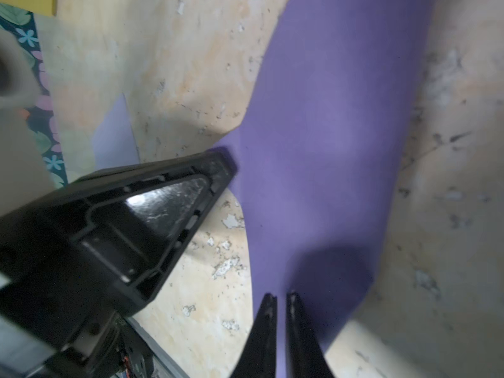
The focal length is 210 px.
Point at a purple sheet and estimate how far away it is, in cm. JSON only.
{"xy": [316, 143], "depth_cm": 8.7}
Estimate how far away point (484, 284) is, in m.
0.07
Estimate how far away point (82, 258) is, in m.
0.09
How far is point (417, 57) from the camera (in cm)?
6.7
